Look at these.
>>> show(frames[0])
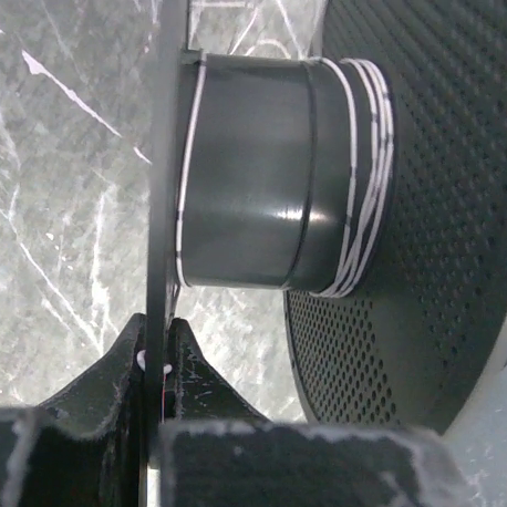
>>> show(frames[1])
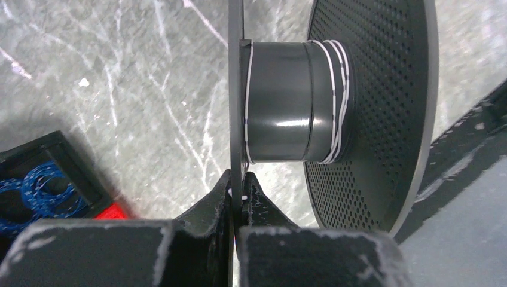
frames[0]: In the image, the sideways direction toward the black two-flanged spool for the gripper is right.
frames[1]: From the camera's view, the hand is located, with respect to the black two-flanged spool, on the left.
